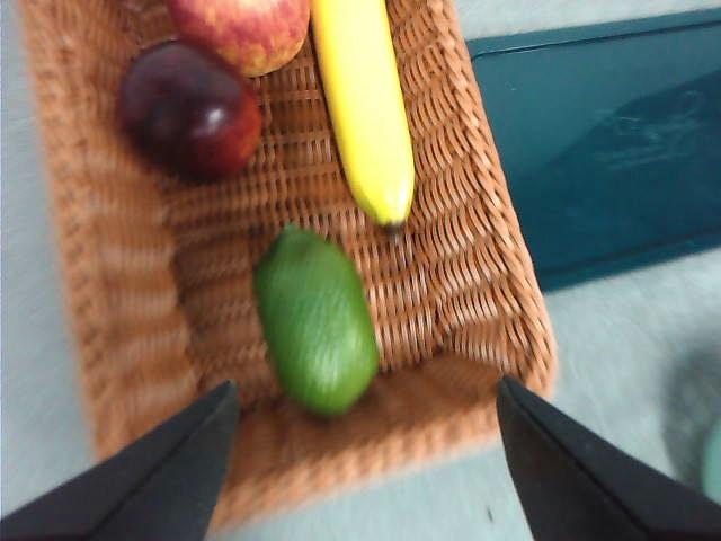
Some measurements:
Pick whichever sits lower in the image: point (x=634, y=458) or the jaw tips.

In the image, point (x=634, y=458) appears lower than the jaw tips.

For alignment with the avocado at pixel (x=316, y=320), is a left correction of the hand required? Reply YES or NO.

YES.

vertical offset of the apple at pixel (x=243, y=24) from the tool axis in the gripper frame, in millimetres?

The up/down offset of the apple at pixel (x=243, y=24) from the tool axis, in the gripper frame, is 94 millimetres up.

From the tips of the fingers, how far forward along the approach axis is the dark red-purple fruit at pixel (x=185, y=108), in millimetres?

125 millimetres from the fingertips.

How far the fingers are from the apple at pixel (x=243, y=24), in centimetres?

Close to 18.9 centimetres.

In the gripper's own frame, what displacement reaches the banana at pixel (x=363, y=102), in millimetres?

In the end effector's own frame, reaching the banana at pixel (x=363, y=102) takes a move of 4 millimetres left, 60 millimetres up and 167 millimetres forward.

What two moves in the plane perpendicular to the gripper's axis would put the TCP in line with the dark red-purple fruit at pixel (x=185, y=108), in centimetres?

You'd move 7.9 centimetres left and 5.9 centimetres up.

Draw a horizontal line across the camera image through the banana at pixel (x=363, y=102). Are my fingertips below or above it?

The fingertips appear below the banana at pixel (x=363, y=102) in the camera image.

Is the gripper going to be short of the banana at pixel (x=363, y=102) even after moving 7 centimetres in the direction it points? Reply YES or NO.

YES.

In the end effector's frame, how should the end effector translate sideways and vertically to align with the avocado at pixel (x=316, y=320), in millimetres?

Move the gripper 24 millimetres left and 25 millimetres down.

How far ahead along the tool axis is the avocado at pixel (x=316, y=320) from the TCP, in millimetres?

I'd say 91 millimetres.

